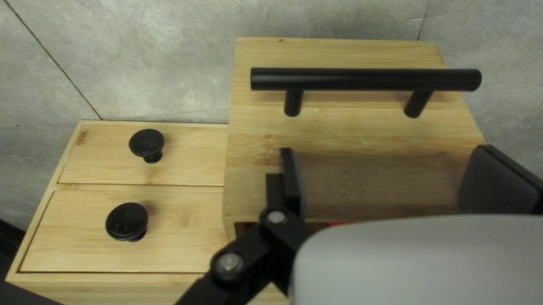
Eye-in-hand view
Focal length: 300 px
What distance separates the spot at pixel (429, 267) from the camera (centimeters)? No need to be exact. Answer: ~7 cm
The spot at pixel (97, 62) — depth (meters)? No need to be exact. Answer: ~0.27 m
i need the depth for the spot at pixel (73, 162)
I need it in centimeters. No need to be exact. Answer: ~28 cm
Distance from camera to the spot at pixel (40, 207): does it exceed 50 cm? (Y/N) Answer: N
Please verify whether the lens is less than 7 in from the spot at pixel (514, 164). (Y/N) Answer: Y
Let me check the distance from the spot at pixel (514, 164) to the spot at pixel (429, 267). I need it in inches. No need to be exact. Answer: ~3 in
